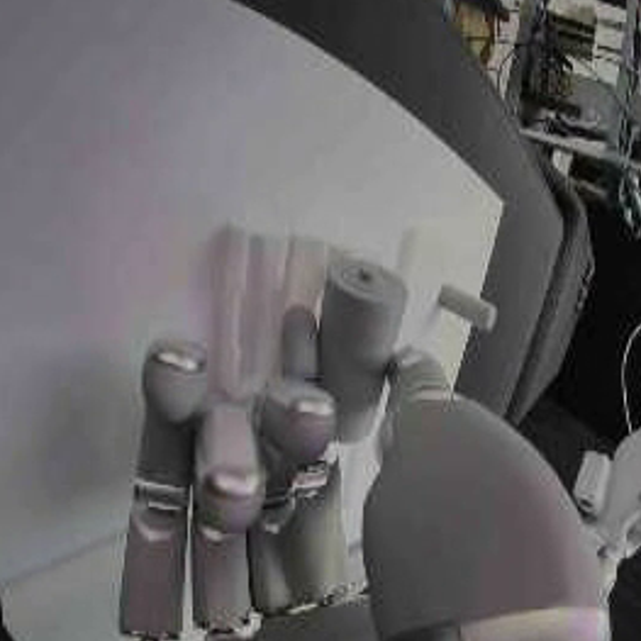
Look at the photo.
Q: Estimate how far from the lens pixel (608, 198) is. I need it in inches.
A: roughly 37.6 in
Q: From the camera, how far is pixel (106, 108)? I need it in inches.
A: roughly 3.3 in
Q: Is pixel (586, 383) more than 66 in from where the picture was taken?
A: yes
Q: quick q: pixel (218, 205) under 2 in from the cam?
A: no
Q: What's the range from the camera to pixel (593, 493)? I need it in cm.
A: roughly 22.2 cm
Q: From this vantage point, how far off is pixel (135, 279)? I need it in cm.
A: roughly 10.5 cm
